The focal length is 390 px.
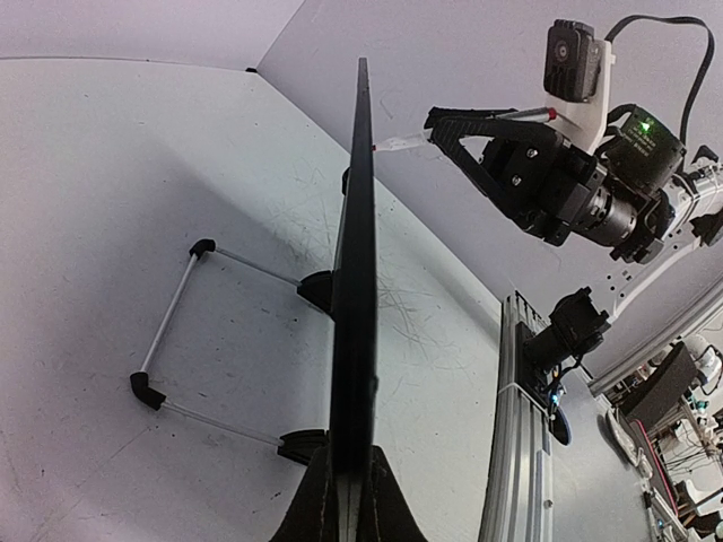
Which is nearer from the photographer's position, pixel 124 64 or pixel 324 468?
pixel 324 468

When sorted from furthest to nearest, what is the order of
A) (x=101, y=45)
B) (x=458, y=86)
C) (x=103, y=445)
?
1. (x=458, y=86)
2. (x=101, y=45)
3. (x=103, y=445)

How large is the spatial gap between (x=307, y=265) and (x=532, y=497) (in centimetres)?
36.3

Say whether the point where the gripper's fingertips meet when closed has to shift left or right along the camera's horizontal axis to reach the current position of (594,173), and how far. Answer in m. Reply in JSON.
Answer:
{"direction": "right", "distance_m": 0.151}

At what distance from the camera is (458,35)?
2.078 feet

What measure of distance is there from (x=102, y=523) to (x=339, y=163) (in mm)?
645

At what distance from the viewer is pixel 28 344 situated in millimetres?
167

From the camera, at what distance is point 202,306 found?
279mm

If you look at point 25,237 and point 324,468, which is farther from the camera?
point 25,237

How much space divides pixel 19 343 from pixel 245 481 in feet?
0.53

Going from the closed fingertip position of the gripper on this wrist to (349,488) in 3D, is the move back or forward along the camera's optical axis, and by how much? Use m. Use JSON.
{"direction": "back", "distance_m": 0.026}

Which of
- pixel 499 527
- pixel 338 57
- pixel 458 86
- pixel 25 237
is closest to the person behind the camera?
pixel 25 237

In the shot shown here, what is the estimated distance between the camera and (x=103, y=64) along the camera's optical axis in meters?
0.40

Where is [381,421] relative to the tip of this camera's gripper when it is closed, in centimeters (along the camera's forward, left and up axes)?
(22.4, -2.5, -8.6)

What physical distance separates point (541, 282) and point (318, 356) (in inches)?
22.93

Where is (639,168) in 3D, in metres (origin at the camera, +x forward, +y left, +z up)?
(0.244, -0.233, 0.077)

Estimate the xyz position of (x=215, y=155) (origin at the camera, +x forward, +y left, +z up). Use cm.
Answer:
(43.7, 16.7, 13.3)

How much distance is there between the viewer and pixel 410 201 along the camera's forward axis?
764 millimetres

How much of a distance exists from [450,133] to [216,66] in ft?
2.07

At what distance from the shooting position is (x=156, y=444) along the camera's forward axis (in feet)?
0.61

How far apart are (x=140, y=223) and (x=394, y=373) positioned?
279 millimetres

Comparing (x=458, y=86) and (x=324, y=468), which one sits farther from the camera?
(x=458, y=86)

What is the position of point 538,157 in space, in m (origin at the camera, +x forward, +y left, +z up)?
(0.220, -0.119, 0.068)

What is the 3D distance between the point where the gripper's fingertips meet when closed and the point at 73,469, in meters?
0.16

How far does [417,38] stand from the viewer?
2.171ft

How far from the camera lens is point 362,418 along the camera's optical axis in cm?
6.8

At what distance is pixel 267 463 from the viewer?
8.81 inches
